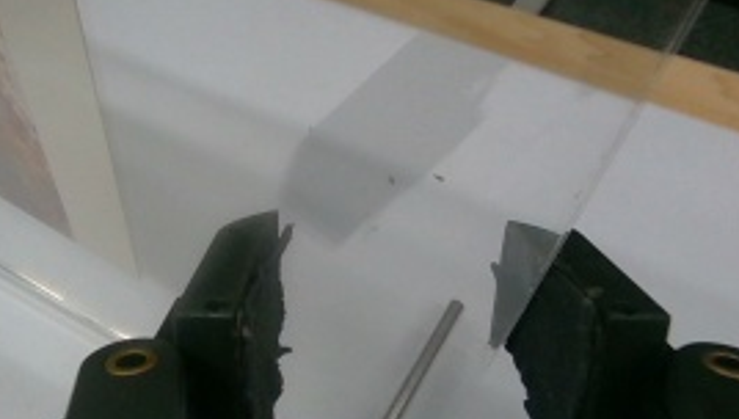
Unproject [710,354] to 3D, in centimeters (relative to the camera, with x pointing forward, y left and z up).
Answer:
(7.2, -4.0, -1.7)

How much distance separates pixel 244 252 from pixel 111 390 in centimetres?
3.1

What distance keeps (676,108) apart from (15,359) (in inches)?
13.55

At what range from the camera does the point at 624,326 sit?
0.074 m

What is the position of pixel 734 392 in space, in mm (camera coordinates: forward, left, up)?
(65, -39, -20)

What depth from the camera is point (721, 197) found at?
275mm

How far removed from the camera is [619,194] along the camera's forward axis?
0.272 m

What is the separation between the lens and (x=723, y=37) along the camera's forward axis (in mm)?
1558

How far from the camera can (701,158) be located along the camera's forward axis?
0.956 ft

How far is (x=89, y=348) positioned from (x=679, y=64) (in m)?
0.355

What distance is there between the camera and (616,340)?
74 mm

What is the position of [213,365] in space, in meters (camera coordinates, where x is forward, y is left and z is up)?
(0.074, 0.020, -0.020)

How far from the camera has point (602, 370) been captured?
7.5cm

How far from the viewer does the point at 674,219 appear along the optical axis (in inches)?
10.42

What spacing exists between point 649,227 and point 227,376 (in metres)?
0.231

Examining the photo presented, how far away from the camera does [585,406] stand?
77mm

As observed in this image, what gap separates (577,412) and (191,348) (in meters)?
0.050
